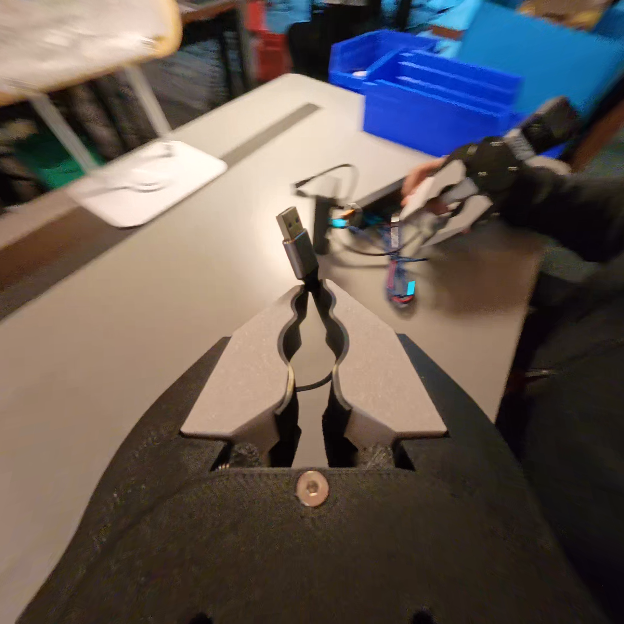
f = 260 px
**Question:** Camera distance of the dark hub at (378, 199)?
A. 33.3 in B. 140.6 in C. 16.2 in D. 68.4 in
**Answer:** C

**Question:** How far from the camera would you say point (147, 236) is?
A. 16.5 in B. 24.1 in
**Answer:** A

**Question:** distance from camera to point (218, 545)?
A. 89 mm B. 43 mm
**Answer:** B

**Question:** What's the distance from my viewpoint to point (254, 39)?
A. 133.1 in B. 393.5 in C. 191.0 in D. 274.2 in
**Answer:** A

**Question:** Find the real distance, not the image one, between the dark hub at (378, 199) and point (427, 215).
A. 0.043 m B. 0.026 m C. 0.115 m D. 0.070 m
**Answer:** C

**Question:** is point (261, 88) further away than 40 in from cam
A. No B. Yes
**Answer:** A

